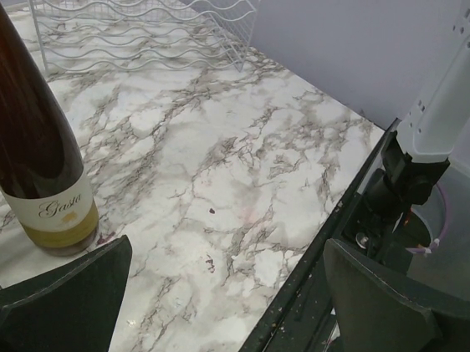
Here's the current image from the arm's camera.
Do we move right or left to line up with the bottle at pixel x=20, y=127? Should be left.
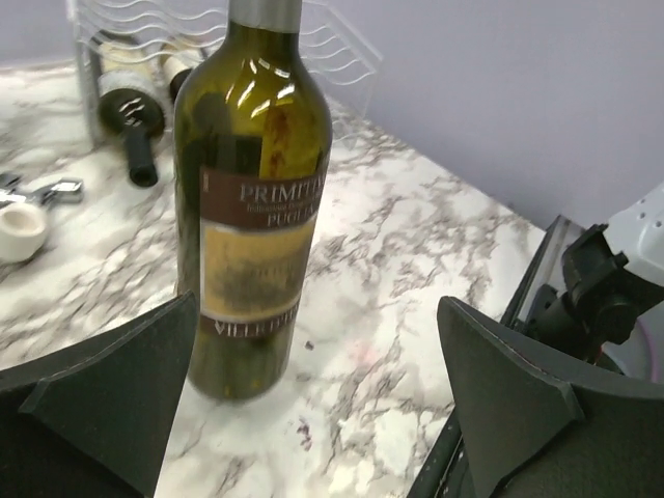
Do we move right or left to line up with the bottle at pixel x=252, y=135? Should be left.
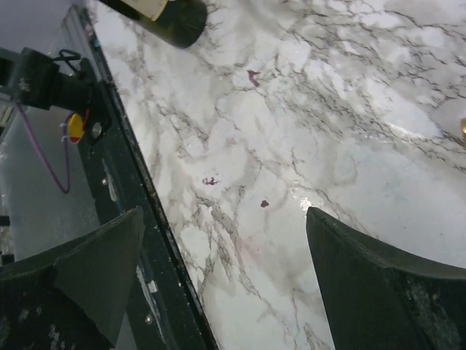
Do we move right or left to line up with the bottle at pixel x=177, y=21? Should be left.
